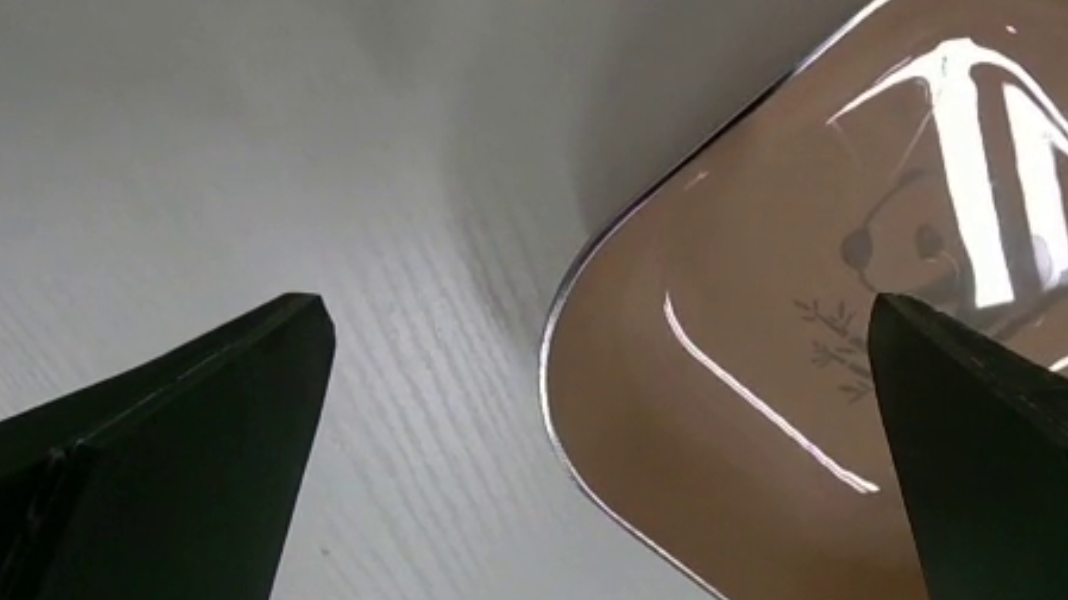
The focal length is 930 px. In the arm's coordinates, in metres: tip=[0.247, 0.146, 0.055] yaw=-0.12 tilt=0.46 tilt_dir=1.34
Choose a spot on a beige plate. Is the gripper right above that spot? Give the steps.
Beige plate: pixel (1066, 139)
Where the gripper would land: (591, 201)
Offset right in the image ≈ 0.095 m
Offset up in the image ≈ 0.011 m
Image right, in the arm's axes = (cos(yaw), sin(yaw)) = (cos(-0.12), sin(-0.12)) = (0.993, -0.120)
Image up, in the arm's axes = (-sin(yaw), cos(yaw)) = (0.120, 0.993)
Move = offset right · image right + offset up · image up = 0.095 · (0.993, -0.120) + 0.011 · (0.120, 0.993) = (0.096, 0.000) m
New position = tip + move = (0.247, 0.146) + (0.096, 0.000) = (0.343, 0.146) m
Length of the move = √(0.096² + 0.000²) = 0.096 m
Lined up (within 0.02 m)? 0.096 ≥ 0.02, so no
